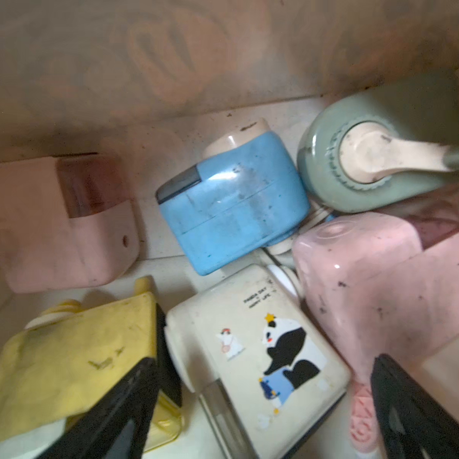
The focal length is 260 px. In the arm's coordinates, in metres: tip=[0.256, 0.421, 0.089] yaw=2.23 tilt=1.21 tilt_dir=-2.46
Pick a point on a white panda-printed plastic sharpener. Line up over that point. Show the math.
White panda-printed plastic sharpener: at (267, 376)
Spot straight below the gripper: (273, 396)
Gap right in the picture ≈ -0.002 m
Gap up in the picture ≈ 0.008 m
Picture right, in the arm's axes = (cos(yaw), sin(yaw)) = (cos(2.23), sin(2.23)) = (-0.612, 0.790)
Picture up, in the arm's axes = (-sin(yaw), cos(yaw)) = (-0.790, -0.612)
Move = gap right × picture right + gap up × picture up = -0.002 × (-0.612, 0.790) + 0.008 × (-0.790, -0.612) = (-0.005, -0.006) m
Target = tip + move = (0.256, 0.421) + (-0.005, -0.006) = (0.251, 0.415) m
Distance to move = √((-0.005)² + (-0.006)²) = 0.008 m
Lined up before the move (within 0.02 m)? 0.008 < 0.02, so yes
